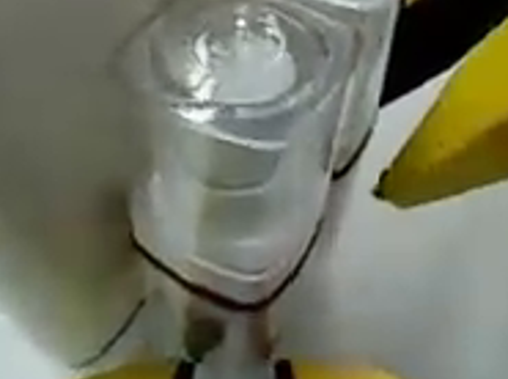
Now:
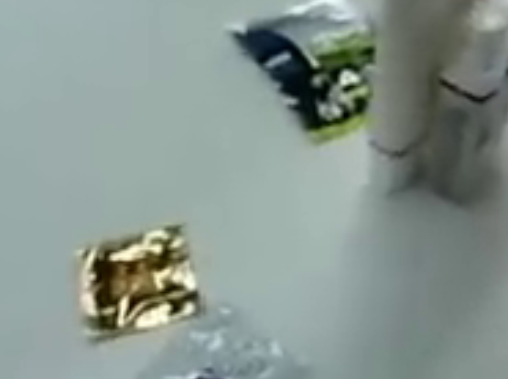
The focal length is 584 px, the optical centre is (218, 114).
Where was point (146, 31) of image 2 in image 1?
out of view
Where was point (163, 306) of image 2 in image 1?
out of view
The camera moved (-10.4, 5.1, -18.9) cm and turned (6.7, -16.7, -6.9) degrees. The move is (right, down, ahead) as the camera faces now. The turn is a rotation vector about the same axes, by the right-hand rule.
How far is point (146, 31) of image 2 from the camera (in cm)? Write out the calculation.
In image 1: out of view, so can't triangulate
Depth ≈ 50.3 cm
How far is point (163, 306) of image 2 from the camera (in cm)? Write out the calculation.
In image 1: out of view, so can't triangulate
Depth ≈ 29.3 cm
